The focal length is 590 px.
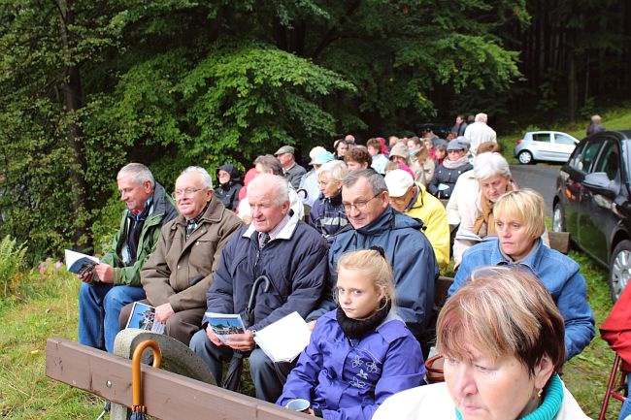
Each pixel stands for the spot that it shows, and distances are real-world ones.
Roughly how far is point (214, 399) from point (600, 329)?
7.10 ft

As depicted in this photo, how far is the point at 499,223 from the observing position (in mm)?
3275

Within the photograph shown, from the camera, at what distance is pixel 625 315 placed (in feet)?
10.2

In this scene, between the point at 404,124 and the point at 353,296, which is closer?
the point at 353,296

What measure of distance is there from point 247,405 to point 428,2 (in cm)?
2017

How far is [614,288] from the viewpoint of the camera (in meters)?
5.96

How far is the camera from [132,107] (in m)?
13.3

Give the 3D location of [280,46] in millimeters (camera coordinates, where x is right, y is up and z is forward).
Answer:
(-1065, 4931, 17781)

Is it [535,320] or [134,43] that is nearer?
[535,320]

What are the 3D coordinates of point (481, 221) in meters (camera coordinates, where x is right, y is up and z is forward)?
(1.31, -0.09, 4.66)

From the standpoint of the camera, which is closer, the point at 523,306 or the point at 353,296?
the point at 523,306

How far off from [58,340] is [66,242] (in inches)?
448

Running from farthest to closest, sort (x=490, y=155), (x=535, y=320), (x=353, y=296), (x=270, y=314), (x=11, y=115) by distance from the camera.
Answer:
(x=11, y=115), (x=490, y=155), (x=270, y=314), (x=353, y=296), (x=535, y=320)

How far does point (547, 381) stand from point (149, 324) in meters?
3.38

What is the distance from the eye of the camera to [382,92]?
64.2 feet

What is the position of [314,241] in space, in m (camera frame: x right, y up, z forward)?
(-0.01, -0.21, 3.98)

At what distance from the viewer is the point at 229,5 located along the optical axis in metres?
14.4

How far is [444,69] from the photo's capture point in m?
18.8

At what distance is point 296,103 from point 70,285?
27.0ft

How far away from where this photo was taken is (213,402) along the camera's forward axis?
2.31 m

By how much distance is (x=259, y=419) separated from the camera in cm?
217

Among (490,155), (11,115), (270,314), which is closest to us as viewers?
(270,314)

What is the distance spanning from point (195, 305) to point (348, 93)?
46.3ft
